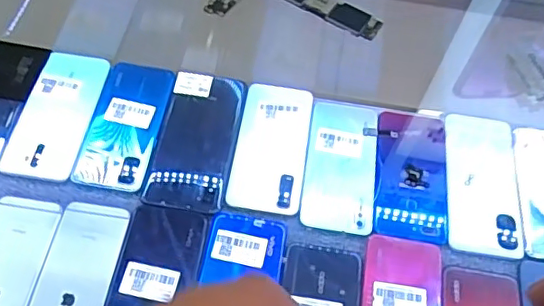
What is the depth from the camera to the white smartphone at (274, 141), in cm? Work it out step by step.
Edges: (280, 87), (260, 211)
Physical span parallel to the image plane ≈ 13.8 cm
Span in pixels = √((280 − 260)² + (211 − 87)²) = 126 px
Focal length ≈ 570 px
Depth = focal length × physical span / span in pixels = 570 × 13.8 / 126 = 62.4 cm
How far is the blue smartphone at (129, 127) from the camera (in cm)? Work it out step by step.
Edges: (144, 66), (103, 187)
Physical span parallel to the image plane ≈ 14.0 cm
Span in pixels = √((144 − 103)² + (187 − 66)²) = 128 px
Depth = focal length × physical span / span in pixels = 570 × 14.0 / 128 = 62.3 cm
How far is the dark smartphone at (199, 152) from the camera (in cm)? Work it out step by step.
Edges: (214, 77), (184, 209)
Physical span parallel to the image plane ≈ 14.8 cm
Span in pixels = √((214 − 184)² + (209 − 77)²) = 135 px
Depth = focal length × physical span / span in pixels = 570 × 14.8 / 135 = 62.5 cm
